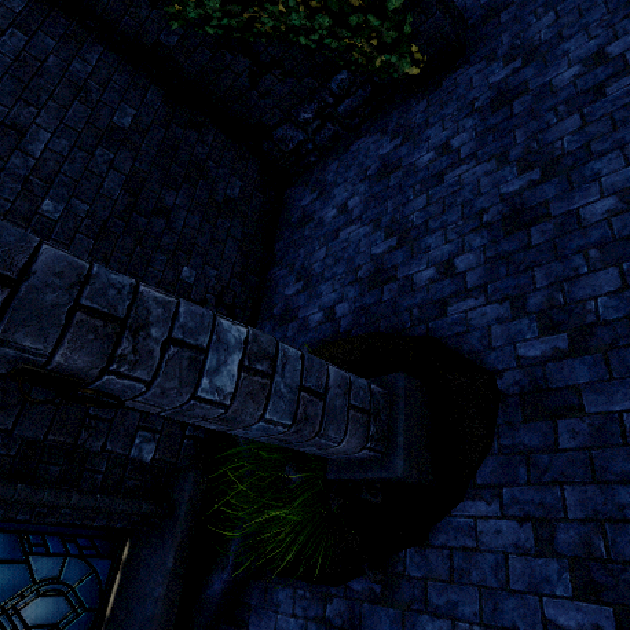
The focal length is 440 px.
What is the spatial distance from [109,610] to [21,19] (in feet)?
20.0

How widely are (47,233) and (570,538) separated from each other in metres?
5.04

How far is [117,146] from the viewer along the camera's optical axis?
210 inches

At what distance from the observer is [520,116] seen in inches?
149

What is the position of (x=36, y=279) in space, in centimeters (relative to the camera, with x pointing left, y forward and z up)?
(106, 182, 14)

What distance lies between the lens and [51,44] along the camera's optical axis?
5.13 metres

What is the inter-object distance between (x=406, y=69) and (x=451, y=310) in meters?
3.21

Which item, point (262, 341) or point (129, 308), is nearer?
point (129, 308)

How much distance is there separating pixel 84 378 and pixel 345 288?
10.4 feet

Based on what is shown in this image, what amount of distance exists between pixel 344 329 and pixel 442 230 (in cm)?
139

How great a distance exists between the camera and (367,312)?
4358 millimetres

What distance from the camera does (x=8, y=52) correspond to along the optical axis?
4.81 meters

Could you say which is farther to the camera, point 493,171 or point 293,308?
point 293,308

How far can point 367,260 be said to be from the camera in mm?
4689

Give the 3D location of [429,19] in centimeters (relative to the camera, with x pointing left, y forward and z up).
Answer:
(-125, 454, 318)

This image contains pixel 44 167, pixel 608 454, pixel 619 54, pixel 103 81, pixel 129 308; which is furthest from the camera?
pixel 103 81

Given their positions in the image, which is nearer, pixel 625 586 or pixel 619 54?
pixel 625 586

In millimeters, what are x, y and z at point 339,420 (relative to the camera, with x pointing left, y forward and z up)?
(-161, 2670, -629)

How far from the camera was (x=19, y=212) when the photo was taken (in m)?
4.49

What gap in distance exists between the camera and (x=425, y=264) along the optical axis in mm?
3994

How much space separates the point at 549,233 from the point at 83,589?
514 cm

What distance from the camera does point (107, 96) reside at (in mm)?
5420

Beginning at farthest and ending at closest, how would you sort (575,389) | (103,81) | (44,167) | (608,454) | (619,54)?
(103,81)
(44,167)
(619,54)
(575,389)
(608,454)
